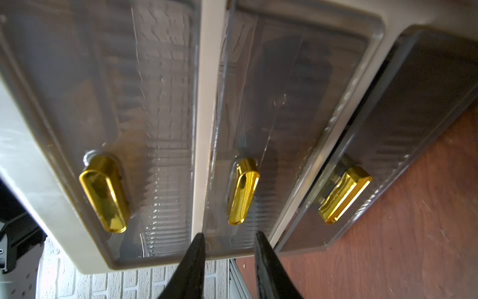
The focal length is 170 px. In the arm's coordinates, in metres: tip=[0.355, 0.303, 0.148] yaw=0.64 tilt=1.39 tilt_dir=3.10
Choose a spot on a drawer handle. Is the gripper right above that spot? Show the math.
Drawer handle: at (354, 181)
Spot straight below the gripper: (408, 230)
Error right in the image ≈ 0.016 m (measured in the arm's xy plane; from this camera angle, the point appears left of the landing spot)
Error up in the image ≈ 0.033 m
Image right, in the arm's axes = (cos(yaw), sin(yaw)) = (cos(0.64), sin(0.64)) = (0.802, 0.597)
Image up, in the arm's axes = (-sin(yaw), cos(yaw)) = (-0.597, 0.802)
Move = error right * image right + error up * image up = 0.016 * (0.802, 0.597) + 0.033 * (-0.597, 0.802) = (-0.007, 0.036) m
Goal = tip + move = (0.355, 0.303) + (-0.007, 0.036) = (0.348, 0.339) m
Length of the move = sqrt((-0.007)^2 + 0.036^2) = 0.037 m
Lined up (within 0.02 m)? 0.037 >= 0.02, so no
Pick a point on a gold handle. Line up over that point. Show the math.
Gold handle: at (100, 178)
Spot straight below the gripper: (408, 230)
Error right in the image ≈ 0.011 m (measured in the arm's xy plane; from this camera angle, the point appears left of the landing spot)
Error up in the image ≈ 0.033 m
Image right, in the arm's axes = (cos(yaw), sin(yaw)) = (cos(0.64), sin(0.64)) = (0.802, 0.597)
Image up, in the arm's axes = (-sin(yaw), cos(yaw)) = (-0.597, 0.802)
Move = error right * image right + error up * image up = 0.011 * (0.802, 0.597) + 0.033 * (-0.597, 0.802) = (-0.011, 0.033) m
Goal = tip + move = (0.355, 0.303) + (-0.011, 0.033) = (0.344, 0.336) m
Length of the move = sqrt((-0.011)^2 + 0.033^2) = 0.035 m
Lined up before the move (within 0.02 m)? 0.035 >= 0.02, so no
